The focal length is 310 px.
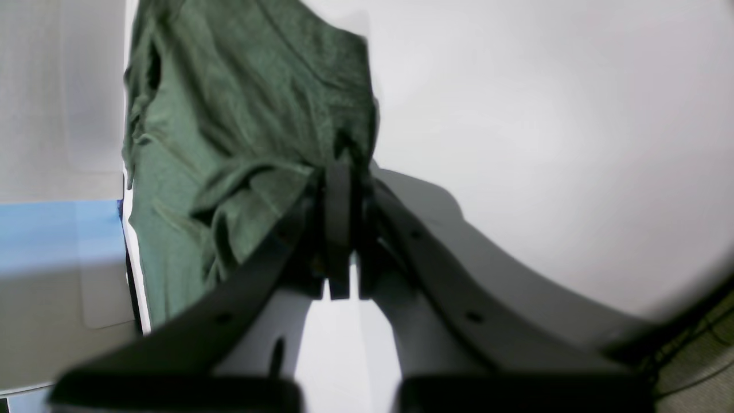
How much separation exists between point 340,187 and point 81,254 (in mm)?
1070

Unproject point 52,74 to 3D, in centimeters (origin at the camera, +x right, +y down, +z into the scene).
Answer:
(-56.7, -24.2, 56.1)

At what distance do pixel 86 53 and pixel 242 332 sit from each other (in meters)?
0.773

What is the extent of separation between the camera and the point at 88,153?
68.6cm

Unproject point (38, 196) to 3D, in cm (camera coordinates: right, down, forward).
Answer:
(-72.1, -2.4, 68.4)

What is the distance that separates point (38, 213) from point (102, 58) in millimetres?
583

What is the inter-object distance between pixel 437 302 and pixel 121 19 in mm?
768

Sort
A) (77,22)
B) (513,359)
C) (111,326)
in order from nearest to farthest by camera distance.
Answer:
(513,359) → (77,22) → (111,326)

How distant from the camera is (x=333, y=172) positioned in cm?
10.5

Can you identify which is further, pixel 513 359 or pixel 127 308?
pixel 127 308

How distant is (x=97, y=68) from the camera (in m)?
0.593

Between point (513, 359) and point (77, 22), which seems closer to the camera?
point (513, 359)

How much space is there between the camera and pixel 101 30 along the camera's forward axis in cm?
55.8

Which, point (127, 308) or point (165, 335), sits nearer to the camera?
point (165, 335)

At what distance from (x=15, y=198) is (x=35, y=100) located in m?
0.244

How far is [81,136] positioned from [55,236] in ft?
1.293

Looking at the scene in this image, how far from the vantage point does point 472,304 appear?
61mm

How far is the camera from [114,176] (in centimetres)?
75.1

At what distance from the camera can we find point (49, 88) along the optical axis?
1.879 feet

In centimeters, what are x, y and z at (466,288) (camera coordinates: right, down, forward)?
(2.1, 1.7, 6.5)

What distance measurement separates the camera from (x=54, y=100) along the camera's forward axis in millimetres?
589

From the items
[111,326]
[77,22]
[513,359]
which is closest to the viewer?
[513,359]

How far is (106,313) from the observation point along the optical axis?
0.758 meters
